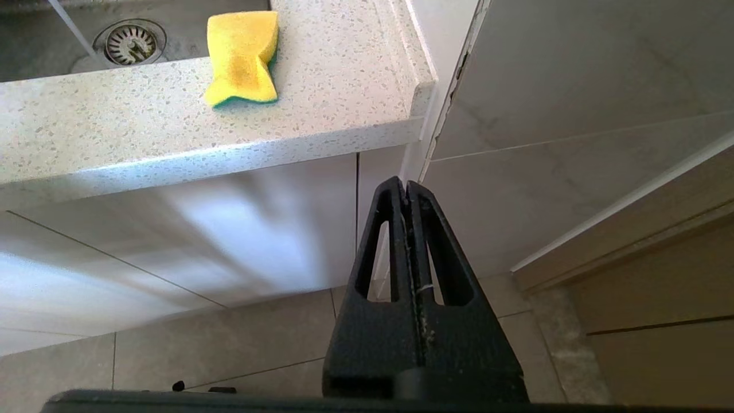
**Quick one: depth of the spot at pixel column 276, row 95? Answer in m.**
0.312

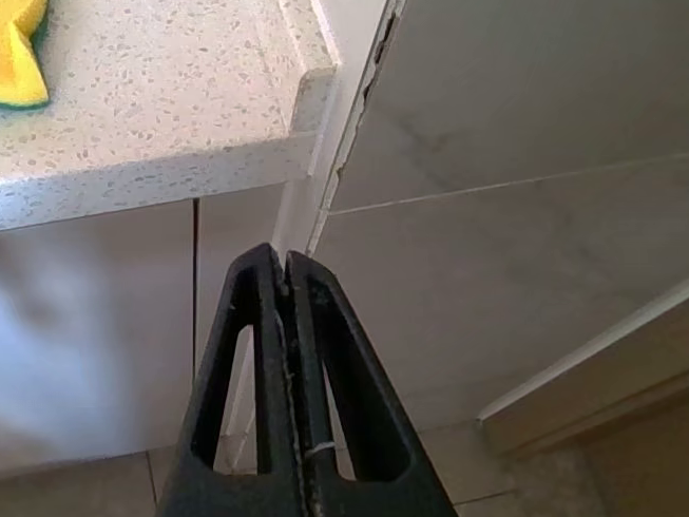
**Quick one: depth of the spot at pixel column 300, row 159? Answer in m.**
0.345

